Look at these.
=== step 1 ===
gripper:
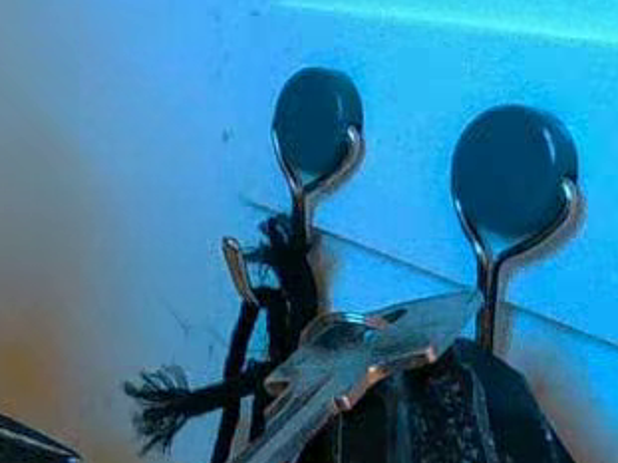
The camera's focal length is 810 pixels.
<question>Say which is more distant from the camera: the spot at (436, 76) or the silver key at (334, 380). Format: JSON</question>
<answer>{"result": "spot at (436, 76)"}</answer>
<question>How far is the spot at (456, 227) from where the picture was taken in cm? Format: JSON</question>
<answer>{"result_cm": 12.7}</answer>
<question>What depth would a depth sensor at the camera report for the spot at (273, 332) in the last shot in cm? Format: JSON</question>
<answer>{"result_cm": 15.5}</answer>
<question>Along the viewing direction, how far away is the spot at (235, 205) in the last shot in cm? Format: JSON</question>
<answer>{"result_cm": 16.3}</answer>
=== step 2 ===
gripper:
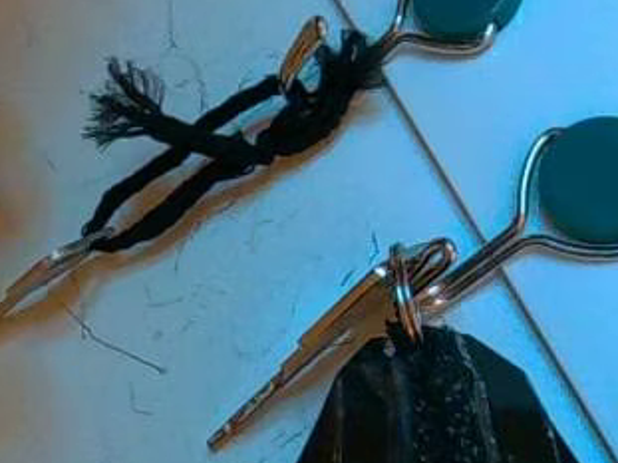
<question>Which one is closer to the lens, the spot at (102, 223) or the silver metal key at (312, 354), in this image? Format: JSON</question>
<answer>{"result": "silver metal key at (312, 354)"}</answer>
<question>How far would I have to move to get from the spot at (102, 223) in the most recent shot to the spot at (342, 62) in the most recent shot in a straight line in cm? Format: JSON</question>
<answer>{"result_cm": 5.3}</answer>
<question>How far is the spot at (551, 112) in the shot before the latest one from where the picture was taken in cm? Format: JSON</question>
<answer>{"result_cm": 11.3}</answer>
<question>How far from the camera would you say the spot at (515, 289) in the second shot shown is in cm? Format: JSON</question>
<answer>{"result_cm": 11.6}</answer>
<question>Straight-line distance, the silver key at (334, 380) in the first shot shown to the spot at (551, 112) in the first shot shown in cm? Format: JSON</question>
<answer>{"result_cm": 5.2}</answer>
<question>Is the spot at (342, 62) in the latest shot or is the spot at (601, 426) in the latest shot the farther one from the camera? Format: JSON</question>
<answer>{"result": "spot at (342, 62) in the latest shot"}</answer>
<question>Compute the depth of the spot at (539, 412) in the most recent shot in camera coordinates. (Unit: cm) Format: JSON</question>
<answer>{"result_cm": 8.6}</answer>
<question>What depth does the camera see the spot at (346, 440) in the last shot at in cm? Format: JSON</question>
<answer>{"result_cm": 8.2}</answer>
